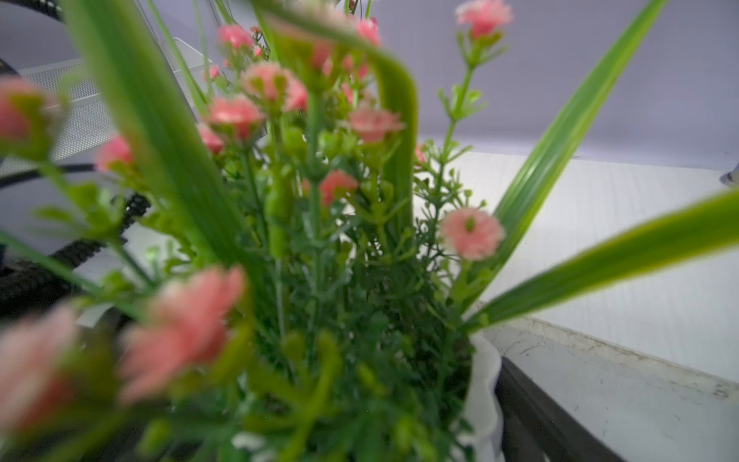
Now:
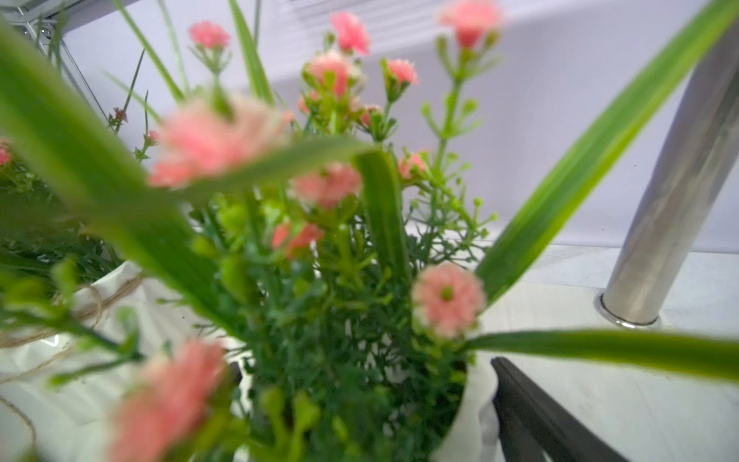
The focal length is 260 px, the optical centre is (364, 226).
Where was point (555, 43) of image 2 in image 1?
out of view
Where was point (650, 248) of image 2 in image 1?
out of view
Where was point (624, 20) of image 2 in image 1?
out of view
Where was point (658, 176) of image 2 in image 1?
out of view
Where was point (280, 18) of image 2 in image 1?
out of view
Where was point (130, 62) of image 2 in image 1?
out of view
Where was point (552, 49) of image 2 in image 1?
out of view
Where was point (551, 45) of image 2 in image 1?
out of view
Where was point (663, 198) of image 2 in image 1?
out of view
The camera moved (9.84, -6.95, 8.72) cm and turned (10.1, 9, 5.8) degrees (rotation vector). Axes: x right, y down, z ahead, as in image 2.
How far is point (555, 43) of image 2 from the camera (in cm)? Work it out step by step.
Match in image 1: out of view, so can't triangulate
Depth by eye ~ 26.0 cm
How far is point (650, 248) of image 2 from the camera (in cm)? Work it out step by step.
Match in image 1: out of view, so can't triangulate
Depth by eye ~ 13.9 cm
